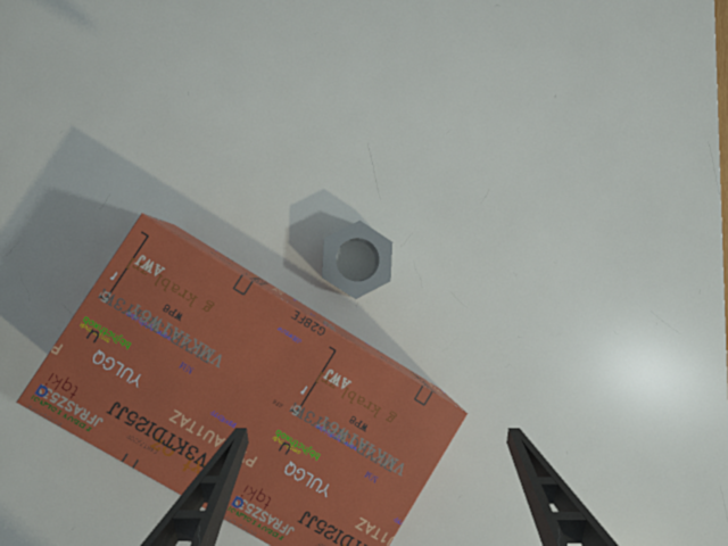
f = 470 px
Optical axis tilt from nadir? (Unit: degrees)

6

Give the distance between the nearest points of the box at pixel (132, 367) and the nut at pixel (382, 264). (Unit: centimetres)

1.9

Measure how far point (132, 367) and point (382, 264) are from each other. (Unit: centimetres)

13.5

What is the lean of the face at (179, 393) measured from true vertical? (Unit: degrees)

90

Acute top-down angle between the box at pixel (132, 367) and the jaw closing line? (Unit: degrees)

33

